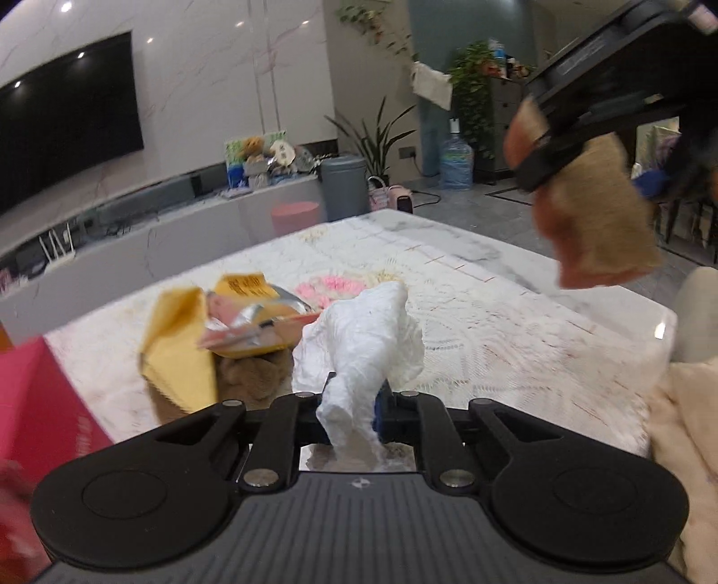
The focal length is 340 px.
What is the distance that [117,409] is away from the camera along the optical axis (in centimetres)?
23.5

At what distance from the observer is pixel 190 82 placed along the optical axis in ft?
4.36

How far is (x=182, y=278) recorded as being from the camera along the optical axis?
470mm

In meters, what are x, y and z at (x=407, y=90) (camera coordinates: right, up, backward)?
(0.344, 1.556, -2.124)

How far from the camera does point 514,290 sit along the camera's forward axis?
346 millimetres

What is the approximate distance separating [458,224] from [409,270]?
146.5 centimetres

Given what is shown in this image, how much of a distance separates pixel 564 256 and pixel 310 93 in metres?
2.06

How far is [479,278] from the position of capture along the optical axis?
0.38 metres

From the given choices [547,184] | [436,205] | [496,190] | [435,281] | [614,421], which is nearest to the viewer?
[547,184]

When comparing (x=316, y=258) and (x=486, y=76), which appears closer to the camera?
(x=316, y=258)

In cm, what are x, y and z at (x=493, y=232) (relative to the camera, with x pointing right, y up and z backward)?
(67.8, 35.2, -161.1)

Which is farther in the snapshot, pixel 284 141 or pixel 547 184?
pixel 284 141

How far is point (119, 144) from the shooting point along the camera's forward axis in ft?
3.89

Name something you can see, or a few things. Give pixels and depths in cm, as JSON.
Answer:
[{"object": "yellow cloth", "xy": [180, 355], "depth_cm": 20.5}, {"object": "table", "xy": [516, 315], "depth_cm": 30.4}, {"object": "snack packet", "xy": [251, 321], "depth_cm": 20.9}, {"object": "crumpled white cloth", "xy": [359, 342], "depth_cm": 12.5}]

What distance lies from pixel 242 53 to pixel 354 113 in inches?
33.57

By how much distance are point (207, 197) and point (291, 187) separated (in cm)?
48.2

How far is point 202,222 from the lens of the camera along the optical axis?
4.818 ft

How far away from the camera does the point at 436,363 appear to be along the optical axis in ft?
0.85
